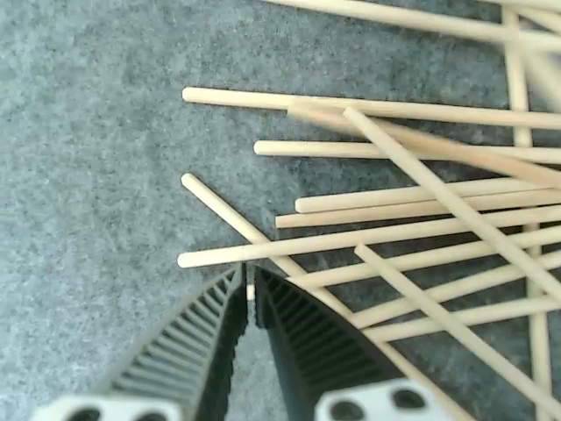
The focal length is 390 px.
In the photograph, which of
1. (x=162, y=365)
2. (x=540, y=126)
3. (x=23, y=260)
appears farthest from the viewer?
(x=23, y=260)

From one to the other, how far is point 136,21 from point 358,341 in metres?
0.148

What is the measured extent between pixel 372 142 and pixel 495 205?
5.0cm

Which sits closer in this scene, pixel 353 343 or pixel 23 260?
pixel 353 343

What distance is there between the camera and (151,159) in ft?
0.529

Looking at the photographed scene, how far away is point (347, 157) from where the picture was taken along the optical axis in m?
0.155

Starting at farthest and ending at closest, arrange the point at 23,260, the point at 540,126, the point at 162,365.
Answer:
the point at 23,260, the point at 540,126, the point at 162,365

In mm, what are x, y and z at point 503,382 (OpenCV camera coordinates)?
(87, 66, 153)

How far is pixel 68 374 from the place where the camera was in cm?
16.5

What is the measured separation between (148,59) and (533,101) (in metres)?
0.150

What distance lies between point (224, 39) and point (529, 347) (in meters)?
0.169

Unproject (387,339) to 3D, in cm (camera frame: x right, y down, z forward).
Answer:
(4.2, 4.9, 15.3)

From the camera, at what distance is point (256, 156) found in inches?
6.23

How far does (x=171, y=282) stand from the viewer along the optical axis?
0.162 m

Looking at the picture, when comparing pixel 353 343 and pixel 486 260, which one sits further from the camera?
pixel 486 260

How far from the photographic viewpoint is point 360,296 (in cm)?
15.7

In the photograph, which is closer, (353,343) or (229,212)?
(353,343)

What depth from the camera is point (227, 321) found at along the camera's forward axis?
10.3 centimetres

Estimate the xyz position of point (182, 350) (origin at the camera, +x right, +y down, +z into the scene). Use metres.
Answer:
(-0.022, 0.032, 0.091)

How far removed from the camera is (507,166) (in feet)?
0.477

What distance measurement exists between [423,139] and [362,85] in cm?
3.2

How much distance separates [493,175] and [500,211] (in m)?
0.014

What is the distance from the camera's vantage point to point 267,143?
15.6 centimetres
